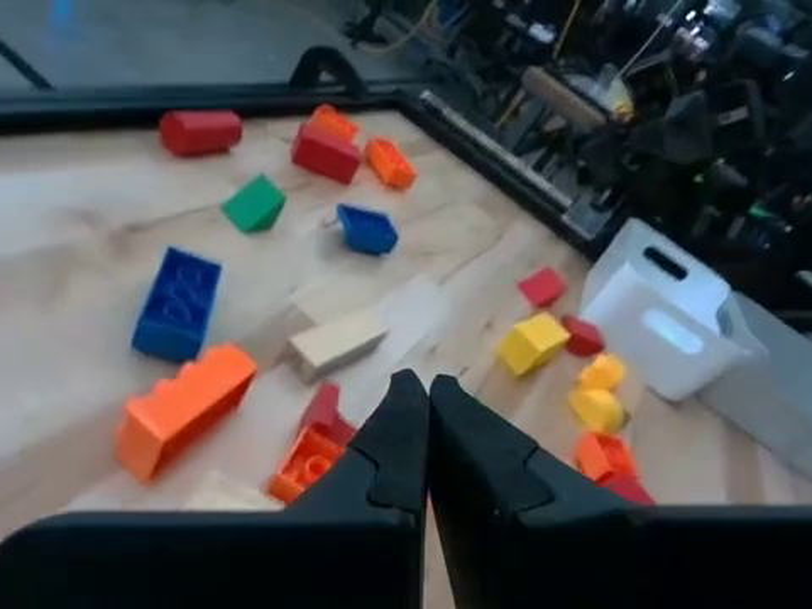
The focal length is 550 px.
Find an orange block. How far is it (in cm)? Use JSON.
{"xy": [185, 406], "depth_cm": 22.7}
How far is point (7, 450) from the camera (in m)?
0.210
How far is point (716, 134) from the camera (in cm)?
49.3
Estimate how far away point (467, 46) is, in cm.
442.4
